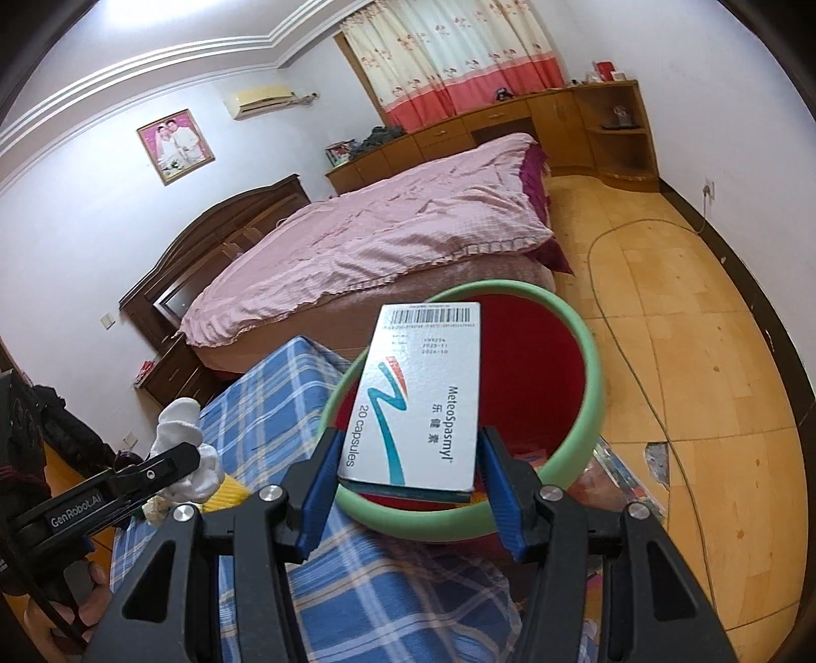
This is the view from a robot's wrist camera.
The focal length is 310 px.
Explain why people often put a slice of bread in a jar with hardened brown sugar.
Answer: The sugar absorbs moisture from the bread and becomes soft again.
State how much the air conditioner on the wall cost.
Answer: The photo can't show that.
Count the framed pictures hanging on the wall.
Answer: One.
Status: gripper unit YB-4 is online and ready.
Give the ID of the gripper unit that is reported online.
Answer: The gripper unit's ID is YB-4.
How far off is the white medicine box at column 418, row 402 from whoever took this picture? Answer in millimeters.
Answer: 116 mm.
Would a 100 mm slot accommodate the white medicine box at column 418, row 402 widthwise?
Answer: Yes.
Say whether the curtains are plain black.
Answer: No, they aren't.
